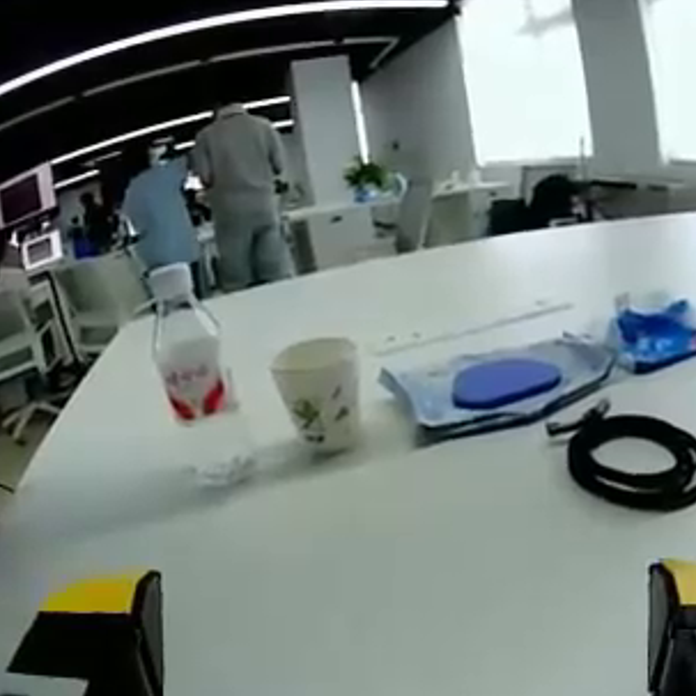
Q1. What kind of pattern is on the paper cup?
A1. A plant or leaf print

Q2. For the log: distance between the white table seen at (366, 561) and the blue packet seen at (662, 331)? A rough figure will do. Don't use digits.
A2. forty-two centimetres

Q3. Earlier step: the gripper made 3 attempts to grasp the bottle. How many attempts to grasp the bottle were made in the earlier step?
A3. The gripper made 3 attempts to grasp the bottle.

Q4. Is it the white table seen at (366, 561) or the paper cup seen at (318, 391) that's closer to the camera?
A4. the white table

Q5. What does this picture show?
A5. A white table in an office holds a clear bottle, a paper cup, a pack with a blue lid, a blue crinkled packet and a coiled black cable, with two people standing in the background.

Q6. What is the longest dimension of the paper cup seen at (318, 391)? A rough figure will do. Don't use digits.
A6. ten centimetres

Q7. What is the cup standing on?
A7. The white table

